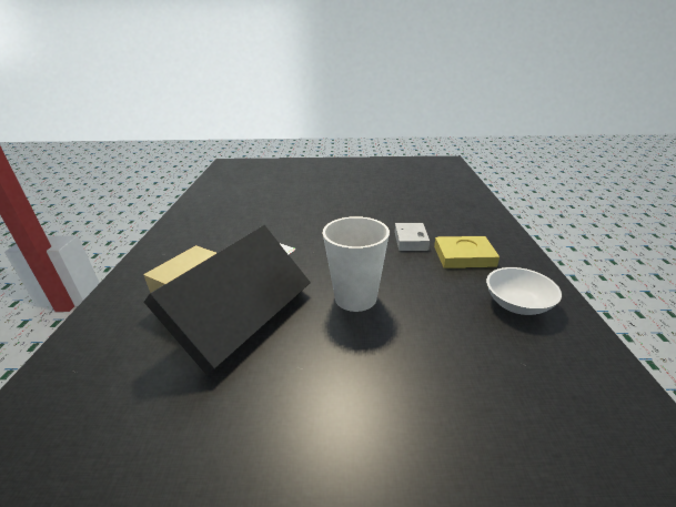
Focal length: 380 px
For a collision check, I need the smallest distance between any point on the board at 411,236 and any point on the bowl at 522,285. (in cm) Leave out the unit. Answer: 12.5
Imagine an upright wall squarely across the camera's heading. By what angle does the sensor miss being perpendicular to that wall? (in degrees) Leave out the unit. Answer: 59
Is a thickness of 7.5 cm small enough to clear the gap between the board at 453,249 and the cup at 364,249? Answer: yes
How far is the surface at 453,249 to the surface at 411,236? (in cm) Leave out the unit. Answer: 7.3
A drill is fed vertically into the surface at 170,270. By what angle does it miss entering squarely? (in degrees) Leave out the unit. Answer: 0
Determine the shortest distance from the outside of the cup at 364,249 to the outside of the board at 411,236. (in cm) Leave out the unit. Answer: 11.5
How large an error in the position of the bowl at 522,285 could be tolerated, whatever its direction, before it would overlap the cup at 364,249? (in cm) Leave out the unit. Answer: 13.9
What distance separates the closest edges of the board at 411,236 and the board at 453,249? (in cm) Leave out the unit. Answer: 1.2
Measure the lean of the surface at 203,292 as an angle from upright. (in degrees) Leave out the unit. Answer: 44
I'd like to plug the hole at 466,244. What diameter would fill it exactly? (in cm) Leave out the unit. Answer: 3.3
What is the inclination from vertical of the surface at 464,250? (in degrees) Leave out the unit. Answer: 85
